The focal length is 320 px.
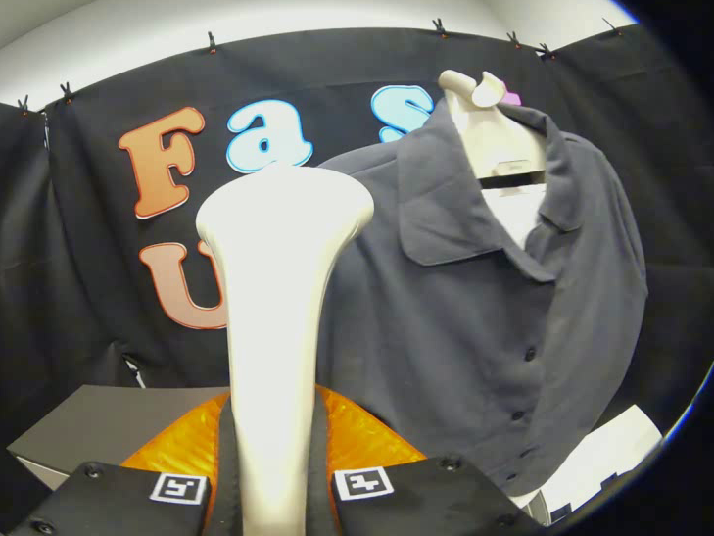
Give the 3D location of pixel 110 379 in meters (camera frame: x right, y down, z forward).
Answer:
(-0.866, 0.508, 0.829)

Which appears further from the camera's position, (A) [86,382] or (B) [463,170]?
(A) [86,382]

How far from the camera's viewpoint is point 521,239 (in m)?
0.285

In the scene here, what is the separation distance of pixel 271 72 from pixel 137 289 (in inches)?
36.52

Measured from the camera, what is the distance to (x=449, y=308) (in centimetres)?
27.8

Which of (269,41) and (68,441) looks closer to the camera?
(68,441)

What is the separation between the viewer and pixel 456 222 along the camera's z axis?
26.9cm

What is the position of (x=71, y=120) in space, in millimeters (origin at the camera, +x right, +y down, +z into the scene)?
(-913, -581, 603)

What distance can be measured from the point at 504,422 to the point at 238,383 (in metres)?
0.336

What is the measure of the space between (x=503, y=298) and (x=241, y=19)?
1191mm

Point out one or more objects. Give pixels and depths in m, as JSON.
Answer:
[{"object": "garment steamer", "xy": [273, 335], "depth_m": 0.116}, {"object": "dark grey collared shirt", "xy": [480, 306], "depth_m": 0.280}]

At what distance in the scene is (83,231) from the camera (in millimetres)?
721

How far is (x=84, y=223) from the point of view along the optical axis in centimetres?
71.8

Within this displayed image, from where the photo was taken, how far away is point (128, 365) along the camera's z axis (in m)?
0.943

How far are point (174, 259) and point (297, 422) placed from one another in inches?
35.76

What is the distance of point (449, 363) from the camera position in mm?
283

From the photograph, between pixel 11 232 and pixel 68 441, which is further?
pixel 11 232

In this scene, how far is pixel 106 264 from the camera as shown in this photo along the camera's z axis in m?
0.794
